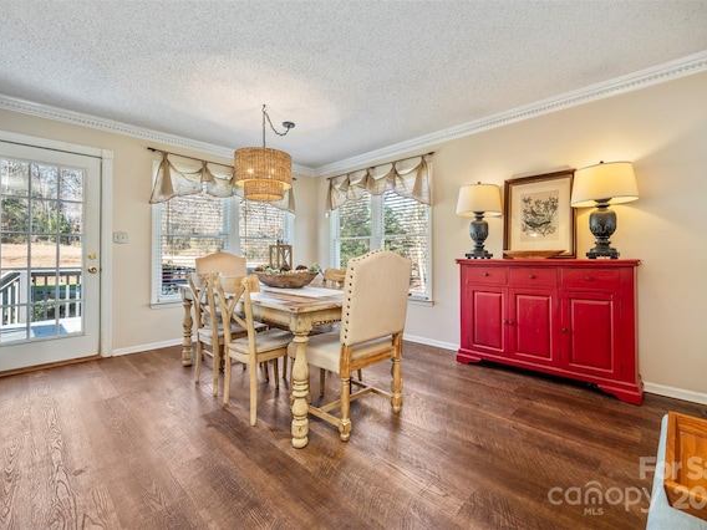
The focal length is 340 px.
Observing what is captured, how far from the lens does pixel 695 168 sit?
2.43 metres

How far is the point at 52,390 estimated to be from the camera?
9.47ft

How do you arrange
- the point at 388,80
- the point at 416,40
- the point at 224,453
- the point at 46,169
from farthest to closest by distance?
the point at 46,169, the point at 388,80, the point at 416,40, the point at 224,453

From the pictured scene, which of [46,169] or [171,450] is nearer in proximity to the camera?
[171,450]

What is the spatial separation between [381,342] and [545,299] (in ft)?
5.10

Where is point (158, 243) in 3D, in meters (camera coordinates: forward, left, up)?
(4.14, 2.26, 0.25)

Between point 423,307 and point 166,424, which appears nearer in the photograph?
point 166,424

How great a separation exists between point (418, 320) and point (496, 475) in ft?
8.44

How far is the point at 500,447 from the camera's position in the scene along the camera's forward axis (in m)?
1.90

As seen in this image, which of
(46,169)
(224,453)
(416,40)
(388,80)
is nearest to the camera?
(224,453)

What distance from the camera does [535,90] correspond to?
2.94 m

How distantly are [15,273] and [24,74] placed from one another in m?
1.74

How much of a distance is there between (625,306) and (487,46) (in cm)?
212

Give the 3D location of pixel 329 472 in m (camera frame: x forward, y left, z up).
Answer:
(1.73, 0.12, -1.03)

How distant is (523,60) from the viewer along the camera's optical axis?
98.2 inches

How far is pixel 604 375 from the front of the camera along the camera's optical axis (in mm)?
2539

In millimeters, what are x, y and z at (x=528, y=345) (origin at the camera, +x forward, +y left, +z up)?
(2945, -1537, -704)

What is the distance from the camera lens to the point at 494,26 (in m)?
2.14

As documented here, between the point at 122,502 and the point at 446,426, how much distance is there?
1704 mm

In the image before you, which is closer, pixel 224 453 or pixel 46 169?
pixel 224 453

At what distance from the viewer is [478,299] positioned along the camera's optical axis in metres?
3.26

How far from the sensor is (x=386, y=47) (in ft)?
7.80

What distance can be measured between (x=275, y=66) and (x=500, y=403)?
3.00m
